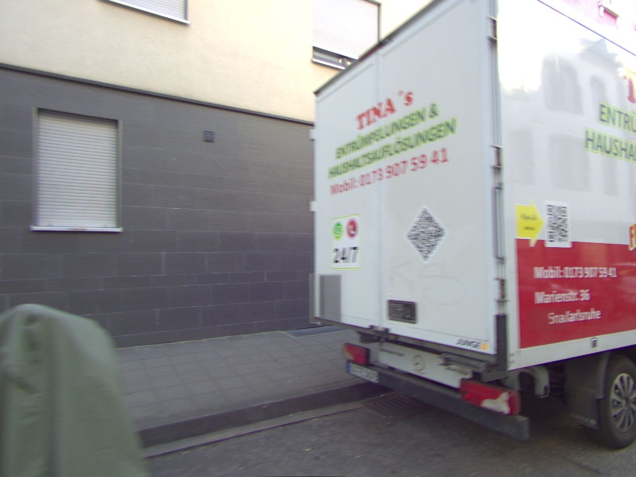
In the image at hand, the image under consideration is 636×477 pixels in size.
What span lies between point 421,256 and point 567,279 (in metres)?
0.95

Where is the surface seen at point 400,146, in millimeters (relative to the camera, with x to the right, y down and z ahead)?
(625, -673, 2996)

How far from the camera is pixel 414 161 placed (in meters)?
2.84

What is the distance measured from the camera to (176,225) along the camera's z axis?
5.38 m

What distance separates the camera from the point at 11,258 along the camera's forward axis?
4431mm

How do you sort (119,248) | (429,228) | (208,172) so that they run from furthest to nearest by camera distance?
(208,172) > (119,248) > (429,228)

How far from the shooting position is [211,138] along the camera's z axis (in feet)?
18.7

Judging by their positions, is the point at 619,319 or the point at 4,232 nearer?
the point at 619,319

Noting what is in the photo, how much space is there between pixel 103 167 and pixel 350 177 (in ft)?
11.4

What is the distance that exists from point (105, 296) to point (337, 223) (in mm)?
3249

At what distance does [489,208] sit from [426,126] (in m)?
0.77

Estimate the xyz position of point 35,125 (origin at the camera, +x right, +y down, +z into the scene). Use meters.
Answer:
(-3.40, -1.31, 4.62)

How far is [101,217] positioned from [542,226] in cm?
492

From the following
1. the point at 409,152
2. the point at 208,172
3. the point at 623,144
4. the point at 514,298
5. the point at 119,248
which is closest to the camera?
the point at 514,298

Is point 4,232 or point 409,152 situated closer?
point 409,152

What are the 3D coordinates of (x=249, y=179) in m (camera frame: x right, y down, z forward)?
(-1.06, -0.87, 6.02)

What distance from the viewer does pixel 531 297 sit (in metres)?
2.42

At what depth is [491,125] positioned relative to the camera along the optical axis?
2.37 meters

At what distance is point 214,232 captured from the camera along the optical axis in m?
5.72

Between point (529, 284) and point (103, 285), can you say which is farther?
point (103, 285)

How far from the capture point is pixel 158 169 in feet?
17.3

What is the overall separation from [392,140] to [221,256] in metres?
3.51

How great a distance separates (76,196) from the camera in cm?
485
